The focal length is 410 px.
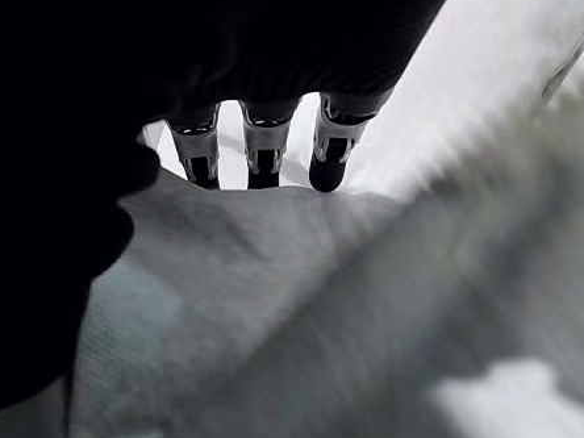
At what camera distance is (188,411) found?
98mm

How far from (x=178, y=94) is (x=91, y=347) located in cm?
5.5

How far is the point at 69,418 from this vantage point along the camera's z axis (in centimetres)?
6.5

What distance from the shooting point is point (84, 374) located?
76 mm

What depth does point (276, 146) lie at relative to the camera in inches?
6.74

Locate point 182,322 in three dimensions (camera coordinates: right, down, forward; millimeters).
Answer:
(-24, 23, 89)

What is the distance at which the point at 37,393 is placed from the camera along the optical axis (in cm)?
5.3

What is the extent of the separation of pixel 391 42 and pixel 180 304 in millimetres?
69

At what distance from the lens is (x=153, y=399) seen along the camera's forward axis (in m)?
0.084

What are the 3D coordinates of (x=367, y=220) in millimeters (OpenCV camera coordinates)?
(27, 1, 157)

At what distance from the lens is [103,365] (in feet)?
0.256

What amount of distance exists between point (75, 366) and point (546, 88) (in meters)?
0.387

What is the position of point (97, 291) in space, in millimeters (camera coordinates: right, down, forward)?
(-41, 15, 83)

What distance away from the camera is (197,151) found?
14.3 centimetres

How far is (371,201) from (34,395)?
0.137 m

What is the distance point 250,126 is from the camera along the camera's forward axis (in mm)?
160
